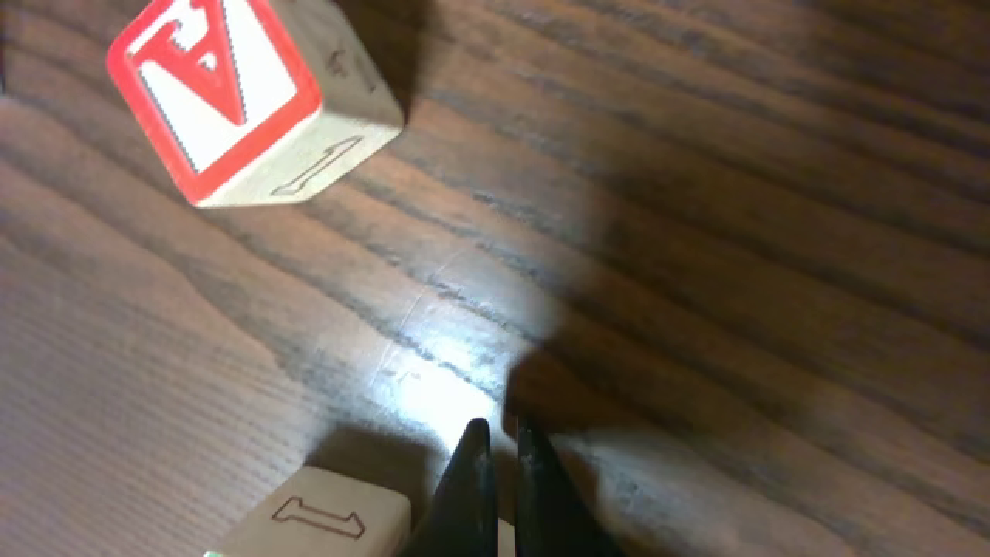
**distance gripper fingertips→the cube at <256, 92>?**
I'd put it at 7.4cm.

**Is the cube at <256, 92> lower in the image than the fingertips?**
No.

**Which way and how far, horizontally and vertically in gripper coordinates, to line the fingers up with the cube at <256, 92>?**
Shift 3.4cm to the left and 6.5cm up.

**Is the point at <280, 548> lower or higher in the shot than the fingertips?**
In the shot, the point at <280, 548> appears lower than the fingertips.

